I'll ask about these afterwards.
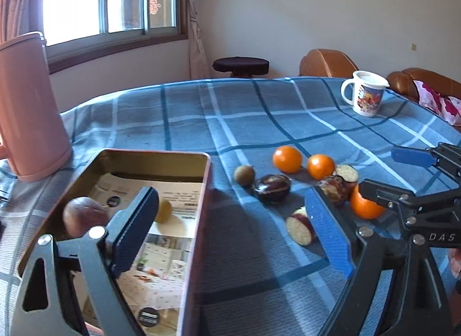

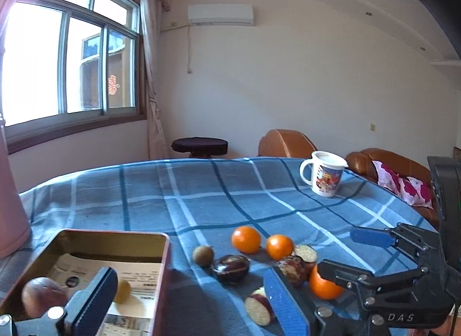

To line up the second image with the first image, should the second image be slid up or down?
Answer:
Up
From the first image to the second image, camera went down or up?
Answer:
Up
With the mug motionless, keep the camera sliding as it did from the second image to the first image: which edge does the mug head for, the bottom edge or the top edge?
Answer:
The top edge
